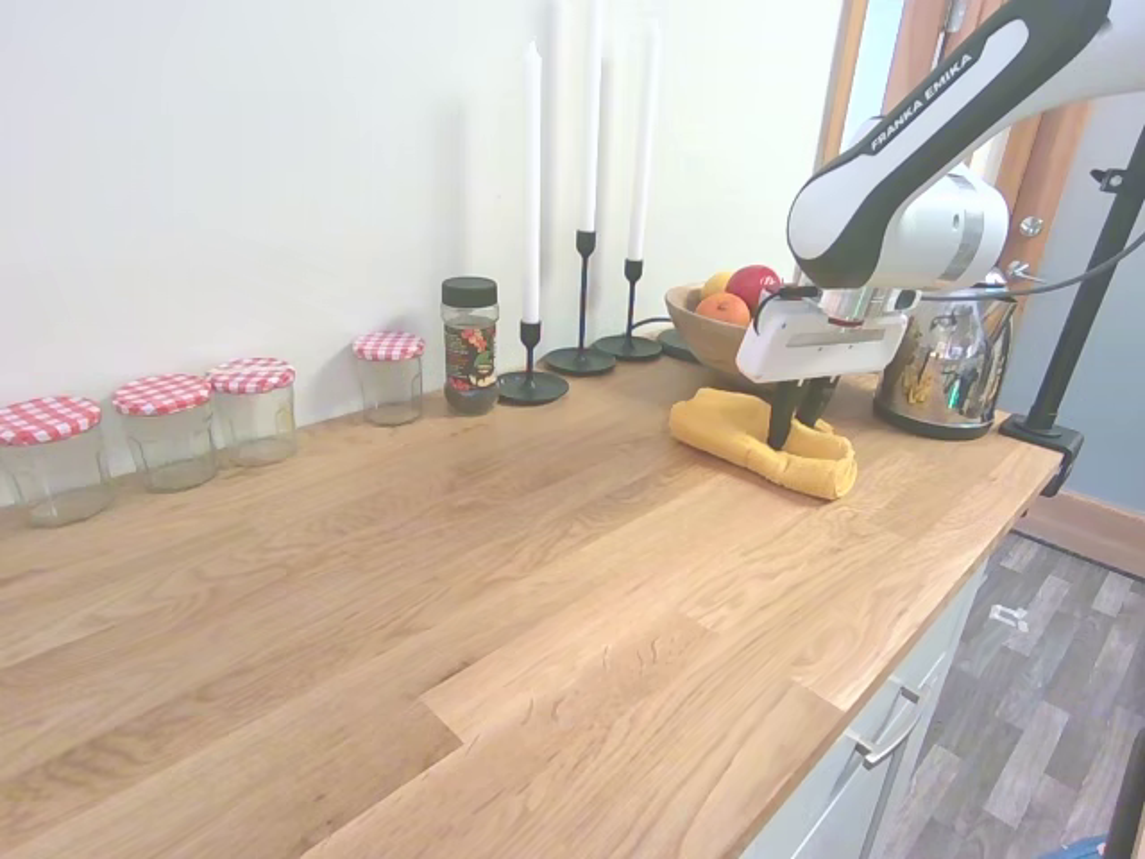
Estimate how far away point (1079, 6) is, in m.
0.387
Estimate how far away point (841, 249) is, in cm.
53.0
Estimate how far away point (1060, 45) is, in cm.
39.6
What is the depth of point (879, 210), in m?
0.503
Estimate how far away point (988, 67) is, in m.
0.429
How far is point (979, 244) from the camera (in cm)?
55.1
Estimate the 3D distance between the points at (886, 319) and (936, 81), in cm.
29.5
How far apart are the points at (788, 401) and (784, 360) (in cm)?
6.5
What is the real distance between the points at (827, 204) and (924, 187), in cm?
6.8
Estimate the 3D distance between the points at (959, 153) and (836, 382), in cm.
33.3
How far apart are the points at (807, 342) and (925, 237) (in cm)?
18.0
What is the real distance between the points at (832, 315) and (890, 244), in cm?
16.6
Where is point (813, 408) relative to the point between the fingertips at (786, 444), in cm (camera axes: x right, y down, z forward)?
2.3, -4.0, -2.3
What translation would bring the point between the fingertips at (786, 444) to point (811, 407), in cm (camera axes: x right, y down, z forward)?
2.2, -4.2, -2.1
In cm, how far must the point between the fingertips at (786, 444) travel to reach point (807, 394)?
6.2
